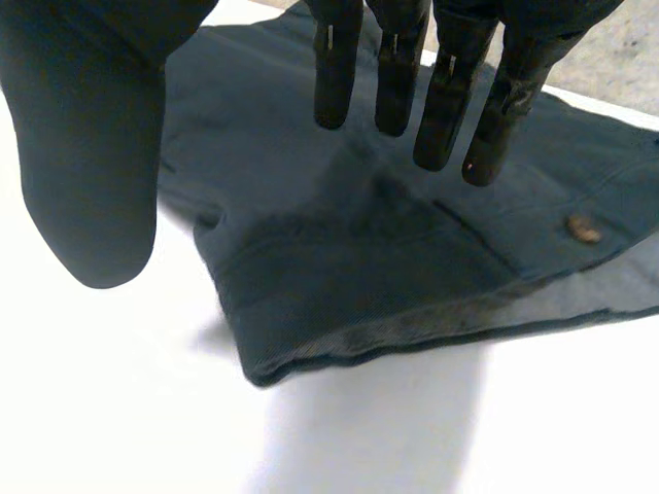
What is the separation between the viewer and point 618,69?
0.56 meters

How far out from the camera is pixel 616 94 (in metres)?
0.57

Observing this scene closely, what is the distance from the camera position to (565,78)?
0.60m

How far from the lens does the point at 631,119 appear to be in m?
0.55

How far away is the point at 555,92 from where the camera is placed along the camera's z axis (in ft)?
1.95
